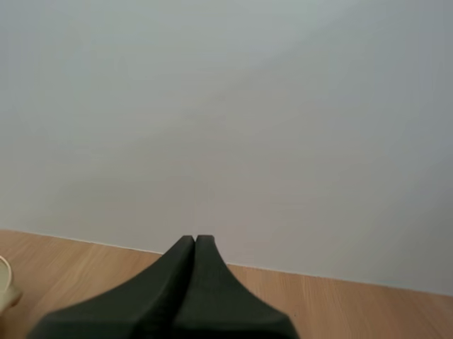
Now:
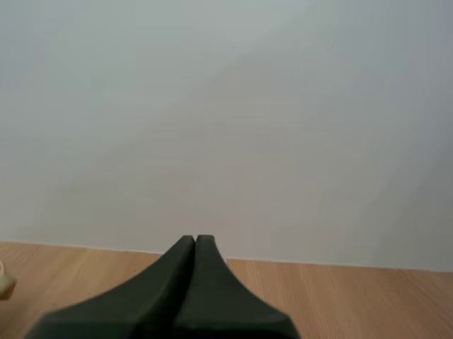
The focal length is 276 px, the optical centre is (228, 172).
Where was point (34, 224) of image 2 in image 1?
[42, 217]
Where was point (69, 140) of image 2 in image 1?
[77, 139]
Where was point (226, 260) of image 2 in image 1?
[227, 263]
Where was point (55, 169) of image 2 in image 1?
[63, 166]
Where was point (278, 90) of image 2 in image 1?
[295, 102]
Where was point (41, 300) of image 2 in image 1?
[47, 297]
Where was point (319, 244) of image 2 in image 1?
[323, 256]
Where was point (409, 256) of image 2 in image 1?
[413, 276]
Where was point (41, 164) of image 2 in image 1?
[50, 160]
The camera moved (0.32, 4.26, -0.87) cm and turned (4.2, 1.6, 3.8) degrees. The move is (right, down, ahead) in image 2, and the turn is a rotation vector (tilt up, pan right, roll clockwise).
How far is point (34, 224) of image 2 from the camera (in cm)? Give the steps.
Same point in image 1: (42, 217)
Lens distortion: small
Without the rotation = (42, 217) rotated by (-4.2, -1.6, -3.8) degrees = (32, 252)
Shift in y = 252 - 224 = 28 px
Pixels from centre = 252 - 172 = 80 px
Depth = (focal length · move down - pixels from centre · move ahead) / shift = (276 · 4.26 - 80 · (-0.87)) / 28 = (1175.76 - (-69.6)) / 28 = 1245.36 / 28 = 44.5 cm
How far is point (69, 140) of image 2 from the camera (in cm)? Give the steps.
Same point in image 1: (77, 139)
Lens distortion: small
Without the rotation = (77, 139) rotated by (-4.2, -1.6, -3.8) degrees = (66, 169)
Shift in y = 169 - 140 = 29 px
Pixels from centre = 169 - 172 = -3 px
Depth = (focal length · move down - pixels from centre · move ahead) / shift = (276 · 4.26 - (-3) · (-0.87)) / 29 = (1175.76 - 2.61) / 29 = 1173.15 / 29 = 40.5 cm
